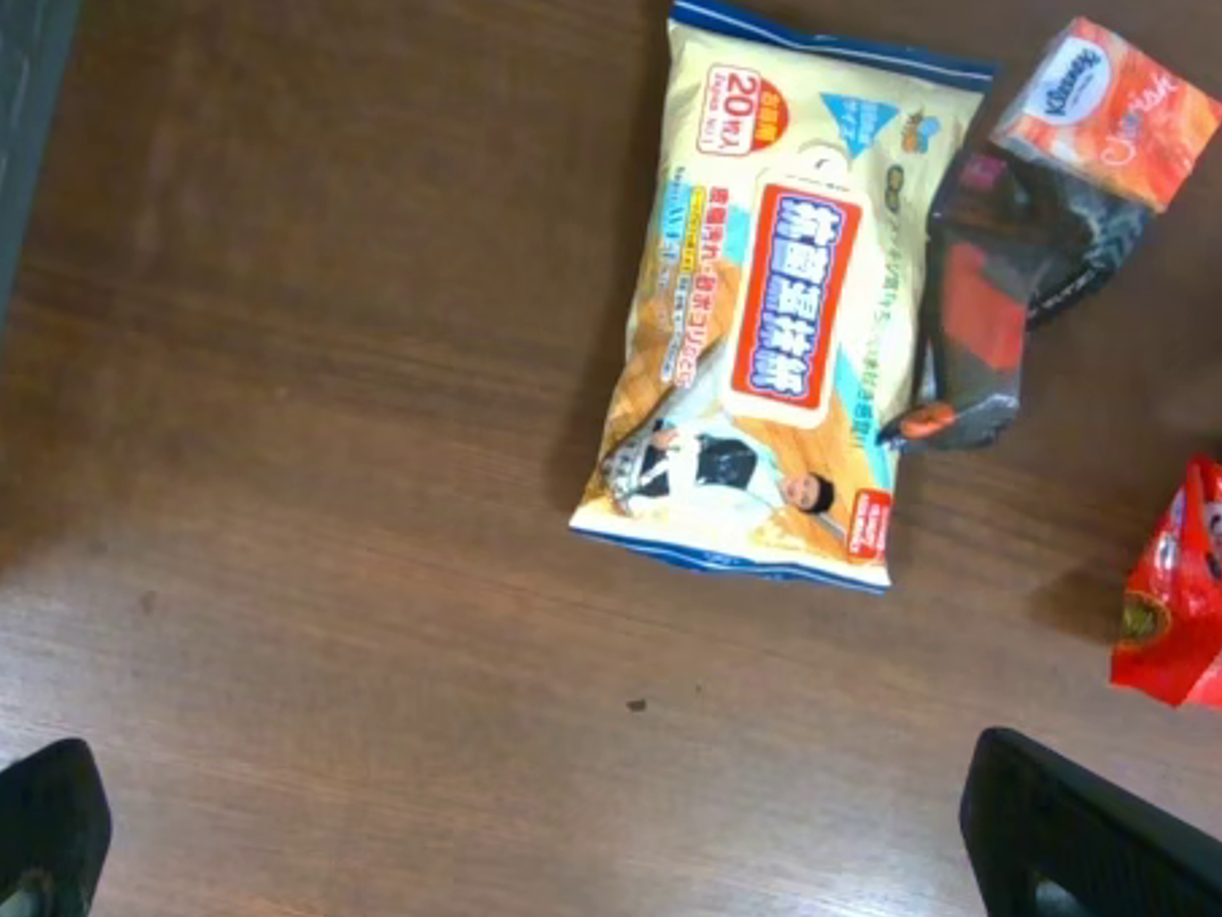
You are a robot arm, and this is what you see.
Q: To keep the yellow pack from colliding with the small orange packet at (1107, 120), which sideways direction in the image should it not be moved, right or left?
A: right
Q: Sweeping your gaze down the frame from its upper edge, which would you notice first, the yellow pack or the small orange packet at (1107, 120)?
A: the small orange packet
Q: Which one, the yellow pack or the small orange packet at (1107, 120), is not the leftmost of the two?
A: the small orange packet
